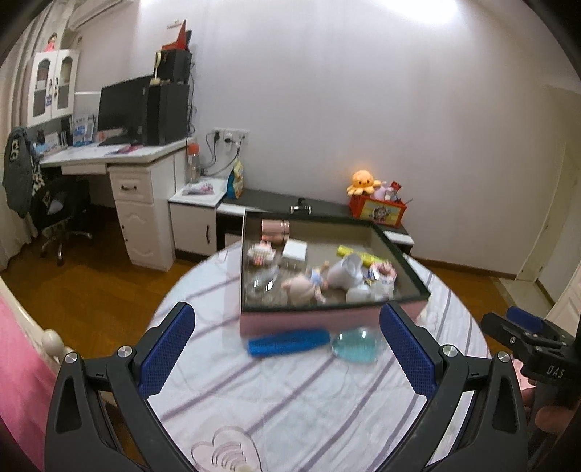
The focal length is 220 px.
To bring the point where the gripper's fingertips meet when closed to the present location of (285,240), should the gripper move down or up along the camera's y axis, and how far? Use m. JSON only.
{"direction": "up", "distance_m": 0.032}

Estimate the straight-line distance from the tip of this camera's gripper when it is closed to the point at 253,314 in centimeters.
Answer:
12.1

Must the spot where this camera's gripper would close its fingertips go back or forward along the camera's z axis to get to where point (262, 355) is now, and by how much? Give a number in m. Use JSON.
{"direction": "forward", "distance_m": 0.104}

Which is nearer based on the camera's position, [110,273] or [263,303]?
[263,303]

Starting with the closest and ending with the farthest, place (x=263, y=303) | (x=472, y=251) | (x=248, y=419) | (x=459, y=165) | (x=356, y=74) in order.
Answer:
(x=248, y=419)
(x=263, y=303)
(x=356, y=74)
(x=459, y=165)
(x=472, y=251)

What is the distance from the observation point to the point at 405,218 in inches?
58.89

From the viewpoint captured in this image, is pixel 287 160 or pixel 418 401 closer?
pixel 418 401

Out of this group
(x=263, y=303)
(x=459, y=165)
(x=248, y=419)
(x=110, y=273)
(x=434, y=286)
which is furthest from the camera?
(x=459, y=165)

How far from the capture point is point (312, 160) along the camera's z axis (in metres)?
1.344

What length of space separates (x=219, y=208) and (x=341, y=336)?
3.421 ft

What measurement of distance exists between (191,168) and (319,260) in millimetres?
1181

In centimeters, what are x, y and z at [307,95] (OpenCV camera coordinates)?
(13.5, -85.1, 113.3)

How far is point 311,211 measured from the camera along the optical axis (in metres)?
1.291

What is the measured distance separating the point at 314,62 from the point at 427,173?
41.56 inches

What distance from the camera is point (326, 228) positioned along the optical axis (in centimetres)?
45.6

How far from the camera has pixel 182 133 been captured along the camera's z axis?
1157mm

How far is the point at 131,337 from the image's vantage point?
82.0 cm

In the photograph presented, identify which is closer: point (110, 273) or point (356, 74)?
point (356, 74)

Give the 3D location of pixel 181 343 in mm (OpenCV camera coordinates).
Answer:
(-48, 48, 88)

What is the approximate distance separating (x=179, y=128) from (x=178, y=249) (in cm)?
75.7

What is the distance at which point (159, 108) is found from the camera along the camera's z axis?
0.896 meters

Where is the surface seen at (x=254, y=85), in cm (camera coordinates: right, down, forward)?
(-18.4, -92.2, 111.0)

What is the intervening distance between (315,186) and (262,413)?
137.5 cm

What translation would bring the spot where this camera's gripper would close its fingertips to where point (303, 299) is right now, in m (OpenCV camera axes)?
(0.025, 0.045, 0.159)

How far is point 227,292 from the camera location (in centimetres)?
31.2

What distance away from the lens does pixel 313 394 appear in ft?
0.657

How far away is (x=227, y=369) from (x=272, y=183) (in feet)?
4.358
